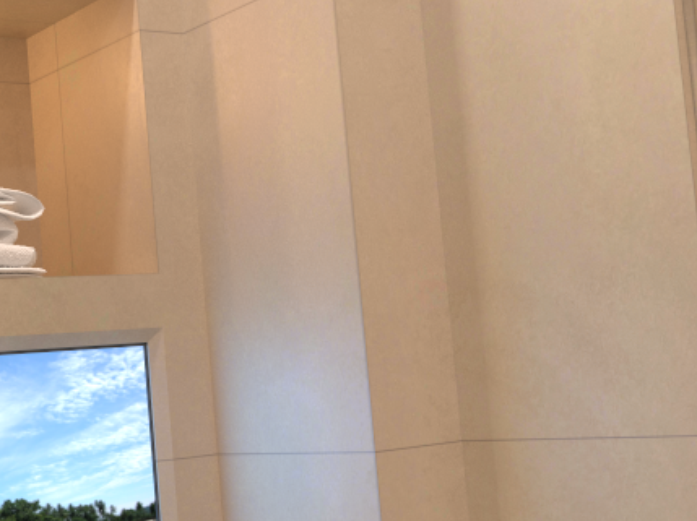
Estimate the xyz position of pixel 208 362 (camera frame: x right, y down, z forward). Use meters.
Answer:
(-0.21, 0.15, 2.15)

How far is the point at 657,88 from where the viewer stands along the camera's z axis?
5.48ft

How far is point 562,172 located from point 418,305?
0.28 m

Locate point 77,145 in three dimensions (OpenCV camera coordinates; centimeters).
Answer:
(-44, -19, 231)

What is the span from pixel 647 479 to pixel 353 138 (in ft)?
1.88

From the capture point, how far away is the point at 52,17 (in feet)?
7.59

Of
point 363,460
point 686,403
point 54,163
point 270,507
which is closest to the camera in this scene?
point 686,403

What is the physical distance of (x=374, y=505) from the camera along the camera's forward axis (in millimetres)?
1852

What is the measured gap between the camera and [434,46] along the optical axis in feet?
6.45

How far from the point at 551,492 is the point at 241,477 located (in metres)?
0.50

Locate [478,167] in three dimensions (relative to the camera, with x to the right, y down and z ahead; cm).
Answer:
(17, -12, 190)

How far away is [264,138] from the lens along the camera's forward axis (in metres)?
2.03

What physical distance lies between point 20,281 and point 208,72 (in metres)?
0.43

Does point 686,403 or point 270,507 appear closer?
point 686,403

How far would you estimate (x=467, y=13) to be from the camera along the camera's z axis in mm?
1915

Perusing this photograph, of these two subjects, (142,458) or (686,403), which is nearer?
(686,403)

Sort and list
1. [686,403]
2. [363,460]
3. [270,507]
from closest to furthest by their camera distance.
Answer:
[686,403], [363,460], [270,507]

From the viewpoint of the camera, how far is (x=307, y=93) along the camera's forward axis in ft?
6.38

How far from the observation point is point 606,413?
1739mm

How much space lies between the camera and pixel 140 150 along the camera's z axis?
7.04 ft

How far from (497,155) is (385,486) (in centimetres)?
45

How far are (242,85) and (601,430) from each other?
2.36 ft

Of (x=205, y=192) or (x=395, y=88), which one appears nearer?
(x=395, y=88)
